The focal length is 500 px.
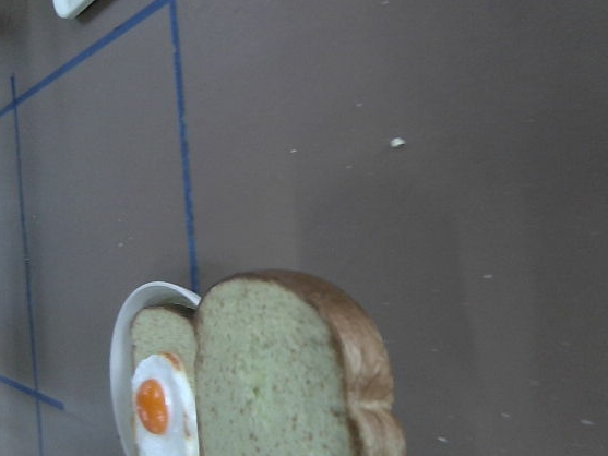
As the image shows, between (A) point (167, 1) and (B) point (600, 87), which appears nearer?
(B) point (600, 87)

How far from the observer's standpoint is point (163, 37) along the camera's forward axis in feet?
1.427

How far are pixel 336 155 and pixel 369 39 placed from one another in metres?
0.069

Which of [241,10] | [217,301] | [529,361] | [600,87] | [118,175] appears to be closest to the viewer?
[217,301]

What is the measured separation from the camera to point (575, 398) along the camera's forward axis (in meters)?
0.219

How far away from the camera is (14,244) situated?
0.722 metres

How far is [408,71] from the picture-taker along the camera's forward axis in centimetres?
27.1

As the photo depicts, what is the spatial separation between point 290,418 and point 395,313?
0.445 feet

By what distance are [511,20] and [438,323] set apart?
153mm

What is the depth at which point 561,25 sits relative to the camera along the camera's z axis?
21.6 centimetres

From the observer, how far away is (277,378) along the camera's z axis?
0.164 metres

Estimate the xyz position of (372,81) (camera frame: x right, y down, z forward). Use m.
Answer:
(0.039, -0.084, 0.287)

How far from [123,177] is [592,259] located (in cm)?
41.4

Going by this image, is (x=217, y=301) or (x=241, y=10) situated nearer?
(x=217, y=301)

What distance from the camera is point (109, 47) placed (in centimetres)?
50.2

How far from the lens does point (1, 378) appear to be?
0.793 metres

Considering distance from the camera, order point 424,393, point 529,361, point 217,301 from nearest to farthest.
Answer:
point 217,301 → point 529,361 → point 424,393

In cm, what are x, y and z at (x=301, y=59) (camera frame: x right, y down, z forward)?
(-0.1, -10.8, 32.5)

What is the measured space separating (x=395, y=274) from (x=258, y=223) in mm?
119

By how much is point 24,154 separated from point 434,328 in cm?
62.1

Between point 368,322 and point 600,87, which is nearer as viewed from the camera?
point 368,322

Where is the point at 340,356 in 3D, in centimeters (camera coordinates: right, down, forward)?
(1.0, 3.7, 14.5)

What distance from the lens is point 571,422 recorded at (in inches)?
8.68
